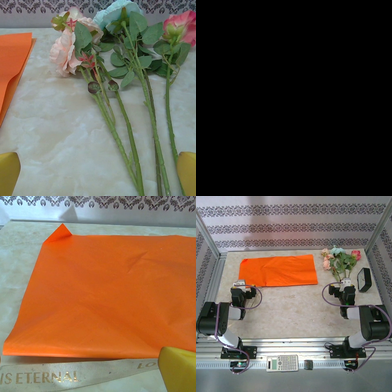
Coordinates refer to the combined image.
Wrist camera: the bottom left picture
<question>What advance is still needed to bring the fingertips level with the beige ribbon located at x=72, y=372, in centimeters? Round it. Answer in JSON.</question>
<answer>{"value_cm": 4}</answer>
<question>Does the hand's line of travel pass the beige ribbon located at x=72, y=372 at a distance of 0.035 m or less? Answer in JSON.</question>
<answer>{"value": false}</answer>
